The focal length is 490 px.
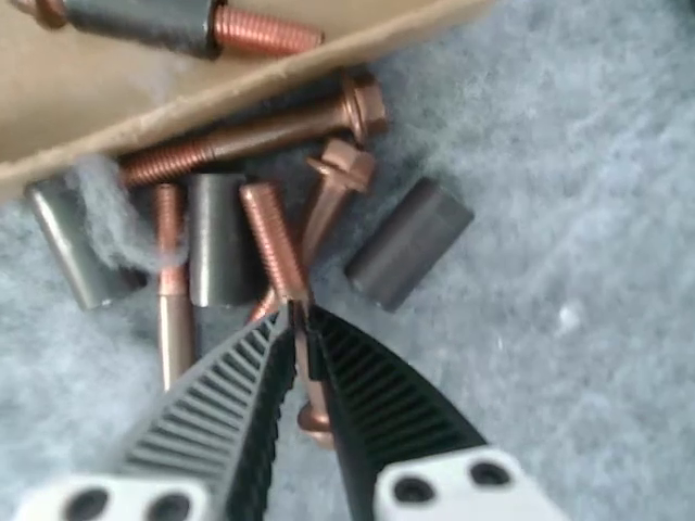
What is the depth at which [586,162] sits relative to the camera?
0.468 ft

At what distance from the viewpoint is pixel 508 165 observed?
5.62 inches

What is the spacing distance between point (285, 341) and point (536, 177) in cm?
8.7

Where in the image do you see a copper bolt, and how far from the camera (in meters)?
[273,233], 0.133 meters

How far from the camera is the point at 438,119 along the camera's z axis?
0.469ft

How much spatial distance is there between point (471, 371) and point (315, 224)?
0.212ft

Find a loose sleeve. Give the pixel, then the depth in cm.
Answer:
[411,245], 14.0 cm

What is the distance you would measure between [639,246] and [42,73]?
0.18m

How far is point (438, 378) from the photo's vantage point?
15.0 cm

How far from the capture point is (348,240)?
149 millimetres

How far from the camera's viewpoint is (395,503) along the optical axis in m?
0.07

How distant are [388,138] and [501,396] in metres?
0.09

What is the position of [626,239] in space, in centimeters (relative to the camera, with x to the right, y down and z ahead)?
(8.0, -0.7, 14.2)

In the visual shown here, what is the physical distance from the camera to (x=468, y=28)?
141mm

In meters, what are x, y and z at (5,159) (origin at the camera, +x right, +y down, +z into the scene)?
(-0.105, -0.032, 0.150)

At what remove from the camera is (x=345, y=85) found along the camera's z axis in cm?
13.7
